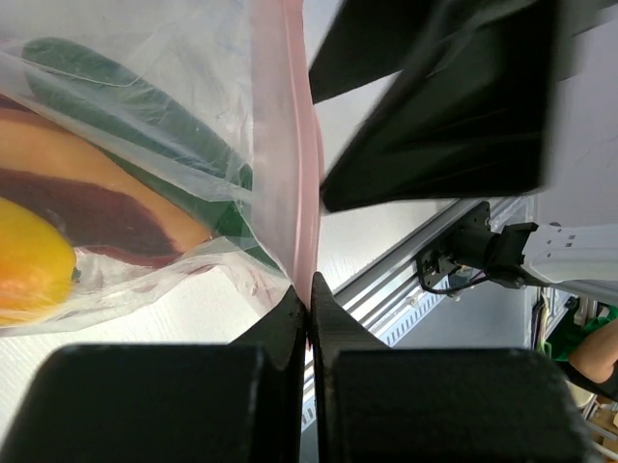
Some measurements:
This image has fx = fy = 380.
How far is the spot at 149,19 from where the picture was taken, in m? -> 0.284 metres, roughly.
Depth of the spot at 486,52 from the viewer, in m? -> 0.115 metres from the camera.
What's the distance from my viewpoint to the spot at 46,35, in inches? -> It's about 9.7 inches away.
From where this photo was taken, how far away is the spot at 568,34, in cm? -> Somewhere near 9.8 centimetres.
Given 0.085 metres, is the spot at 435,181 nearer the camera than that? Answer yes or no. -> No
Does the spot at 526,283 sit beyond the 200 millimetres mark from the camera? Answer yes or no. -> Yes
